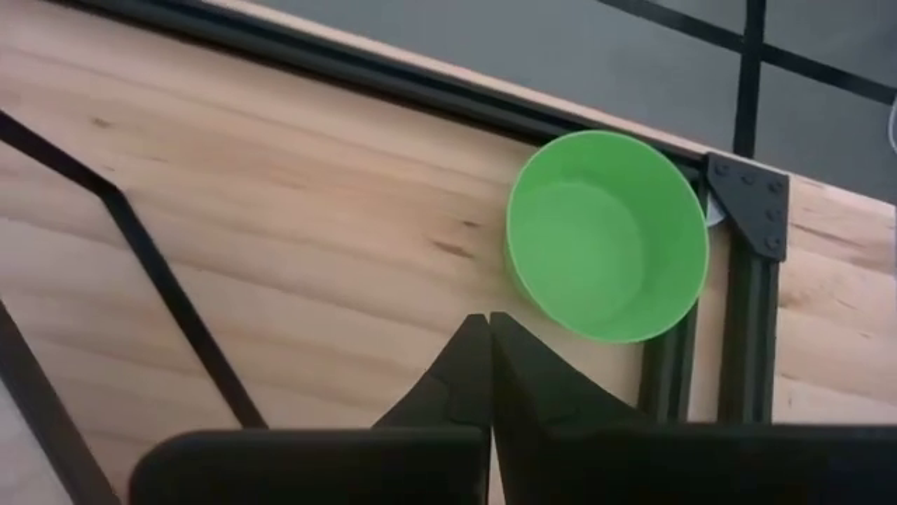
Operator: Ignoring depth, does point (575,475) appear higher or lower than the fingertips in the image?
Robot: Lower
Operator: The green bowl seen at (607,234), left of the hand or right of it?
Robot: Right
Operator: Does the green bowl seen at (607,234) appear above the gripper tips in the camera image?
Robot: Yes
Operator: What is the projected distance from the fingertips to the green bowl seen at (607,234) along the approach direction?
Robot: 0.181 m
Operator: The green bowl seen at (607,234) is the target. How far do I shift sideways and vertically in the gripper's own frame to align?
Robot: 0.093 m right / 0.034 m down
